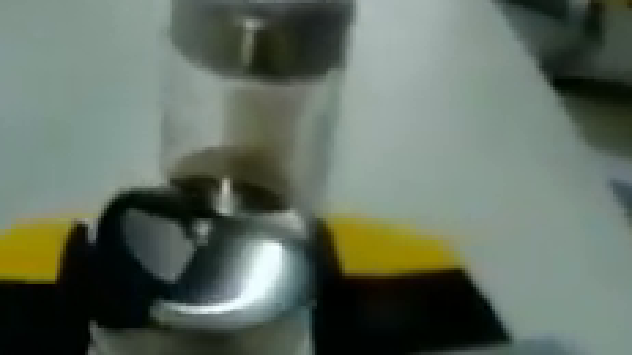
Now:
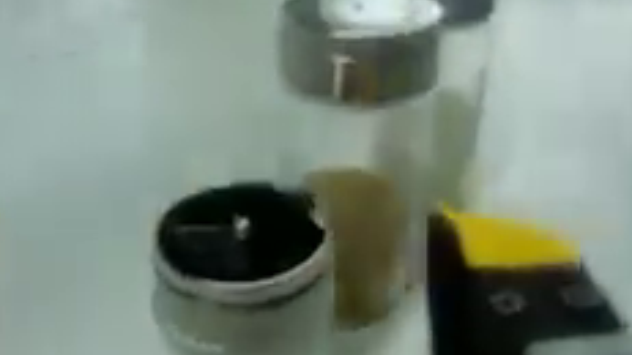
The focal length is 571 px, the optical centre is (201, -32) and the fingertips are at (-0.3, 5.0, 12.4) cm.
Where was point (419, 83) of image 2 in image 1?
[338, 49]
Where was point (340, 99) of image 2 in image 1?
[248, 67]
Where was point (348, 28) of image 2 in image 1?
out of view
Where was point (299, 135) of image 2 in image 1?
[191, 106]
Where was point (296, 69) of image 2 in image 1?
[195, 35]
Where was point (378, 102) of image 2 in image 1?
[294, 70]
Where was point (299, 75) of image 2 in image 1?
[199, 41]
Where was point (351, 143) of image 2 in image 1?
[258, 114]
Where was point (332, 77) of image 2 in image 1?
[239, 43]
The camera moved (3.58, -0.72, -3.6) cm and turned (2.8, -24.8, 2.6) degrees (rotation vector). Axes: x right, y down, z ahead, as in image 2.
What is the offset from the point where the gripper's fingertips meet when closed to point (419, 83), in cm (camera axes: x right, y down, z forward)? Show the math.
Match in image 1: (338, 49)
Lens distortion: large, but it has little effect on this depth
Corrected for the turn = (338, 49) rotated by (-2.8, 24.8, -2.6) degrees = (661, 87)
Shift in x = 661 - 419 = 242 px
Pixels from centre = 661 - 201 = 460 px
Depth = (focal length × move right - pixels from centre × move ahead) / shift = (571 × 3.58 - 460 × (-3.6)) / 242 = (2044.18 - (-1656)) / 242 = 3700.18 / 242 = 15.3 cm
Right of the camera ≈ 6.3 cm
Down from the camera ≈ 3.3 cm
From the fingertips = (right, down, depth) - fingertips = (6.3, 3.3, 15.3) - (-0.3, 5.0, 12.4) = (6.6, -1.7, 2.9) cm
Is that point where the fingertips would close? no
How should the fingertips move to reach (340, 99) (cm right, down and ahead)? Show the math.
Match in image 1: (248, 67)
Lens distortion: small
Corrected for the turn = (248, 67) rotated by (-2.8, 24.8, -2.6) degrees = (533, 105)
Shift in x = 533 - 340 = 193 px
Pixels from centre = 533 - 201 = 332 px
Depth = (focal length × move right - pixels from centre × move ahead) / shift = (571 × 3.58 - 332 × (-3.6)) / 193 = (2044.18 - (-1195.2)) / 193 = 3239.38 / 193 = 16.8 cm
Right of the camera ≈ 4.3 cm
Down from the camera ≈ 4.0 cm
From the fingertips = (right, down, depth) - fingertips = (4.3, 4.0, 16.8) - (-0.3, 5.0, 12.4) = (4.6, -1.0, 4.4) cm
Is that point where the fingertips would close? no
